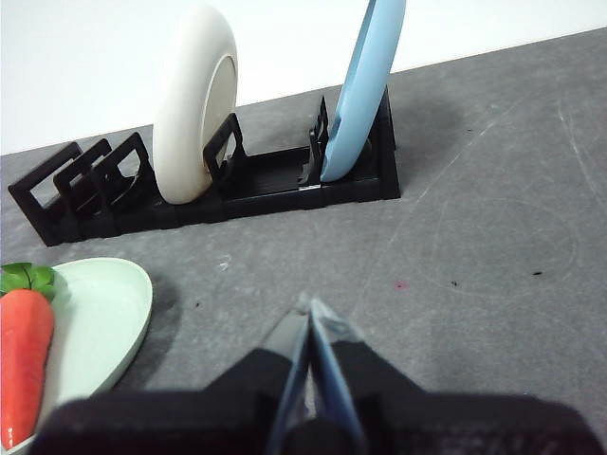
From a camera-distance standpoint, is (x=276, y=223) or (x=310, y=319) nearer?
(x=310, y=319)

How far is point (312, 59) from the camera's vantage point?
723 mm

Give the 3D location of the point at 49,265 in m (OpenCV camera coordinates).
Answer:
(-0.275, 0.042, 0.452)

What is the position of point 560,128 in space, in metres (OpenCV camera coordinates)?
(0.252, -0.099, 0.436)

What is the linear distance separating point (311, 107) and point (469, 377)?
0.526 metres

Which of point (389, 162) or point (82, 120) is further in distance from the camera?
point (82, 120)

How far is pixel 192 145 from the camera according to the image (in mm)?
384

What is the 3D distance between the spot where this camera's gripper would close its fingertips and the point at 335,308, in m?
0.172

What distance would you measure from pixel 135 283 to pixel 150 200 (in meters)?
0.177

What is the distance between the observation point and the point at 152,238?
1.470 ft

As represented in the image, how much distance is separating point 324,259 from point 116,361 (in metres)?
0.170

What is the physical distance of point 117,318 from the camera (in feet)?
1.131

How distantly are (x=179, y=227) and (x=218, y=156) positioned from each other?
85mm

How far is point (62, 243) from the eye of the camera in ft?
1.599

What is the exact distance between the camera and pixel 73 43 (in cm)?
74.7

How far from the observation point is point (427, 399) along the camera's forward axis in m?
0.057

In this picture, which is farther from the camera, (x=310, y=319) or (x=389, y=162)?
(x=389, y=162)

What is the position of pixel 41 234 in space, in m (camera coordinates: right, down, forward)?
(-0.302, 0.009, 0.481)

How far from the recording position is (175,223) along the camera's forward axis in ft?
1.484

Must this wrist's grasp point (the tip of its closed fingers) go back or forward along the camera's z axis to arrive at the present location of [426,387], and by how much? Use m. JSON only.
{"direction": "forward", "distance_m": 0.103}

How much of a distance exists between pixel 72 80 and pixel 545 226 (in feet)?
2.666

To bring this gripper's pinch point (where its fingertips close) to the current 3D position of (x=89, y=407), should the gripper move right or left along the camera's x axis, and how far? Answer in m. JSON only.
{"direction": "left", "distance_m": 0.028}

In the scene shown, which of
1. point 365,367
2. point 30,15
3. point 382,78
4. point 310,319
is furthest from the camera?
point 30,15

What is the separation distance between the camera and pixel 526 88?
537mm

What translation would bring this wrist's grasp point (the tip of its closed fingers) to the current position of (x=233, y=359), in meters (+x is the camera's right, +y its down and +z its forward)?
(-0.051, 0.063, 0.151)

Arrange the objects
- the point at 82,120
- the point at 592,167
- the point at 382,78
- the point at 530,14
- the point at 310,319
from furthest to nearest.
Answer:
the point at 82,120
the point at 530,14
the point at 592,167
the point at 382,78
the point at 310,319

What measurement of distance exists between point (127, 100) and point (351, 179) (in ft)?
1.892
